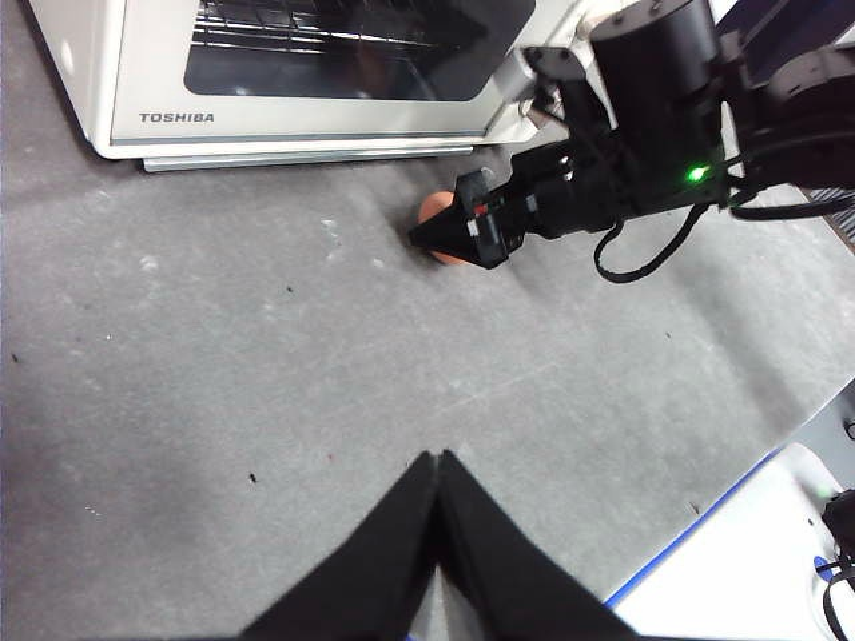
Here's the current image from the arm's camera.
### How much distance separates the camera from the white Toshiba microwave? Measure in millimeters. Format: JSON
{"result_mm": 313}

